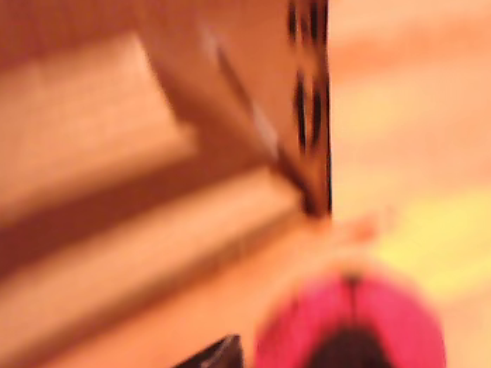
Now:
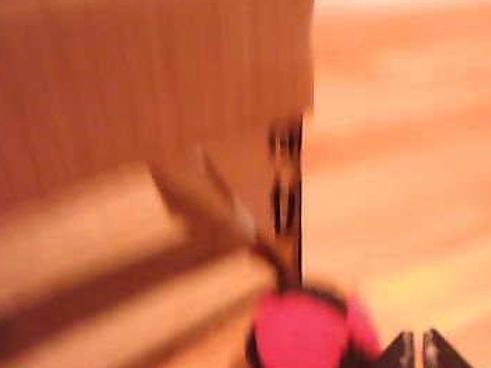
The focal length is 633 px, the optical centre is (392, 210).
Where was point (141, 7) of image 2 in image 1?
out of view
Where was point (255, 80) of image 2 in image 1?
out of view
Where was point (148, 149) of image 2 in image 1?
[123, 33]
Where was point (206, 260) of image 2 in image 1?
[218, 179]
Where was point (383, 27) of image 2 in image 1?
out of view
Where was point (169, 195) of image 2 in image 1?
[176, 101]
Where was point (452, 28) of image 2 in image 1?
out of view
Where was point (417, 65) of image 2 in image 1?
out of view
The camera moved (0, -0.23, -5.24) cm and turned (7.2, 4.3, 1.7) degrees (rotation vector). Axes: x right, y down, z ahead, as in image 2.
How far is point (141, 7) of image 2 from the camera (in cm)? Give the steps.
Same point in image 1: out of view, so can't triangulate
Estimated depth ≈ 18.6 cm
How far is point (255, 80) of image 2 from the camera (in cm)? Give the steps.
Same point in image 1: out of view, so can't triangulate
Estimated depth ≈ 23.2 cm
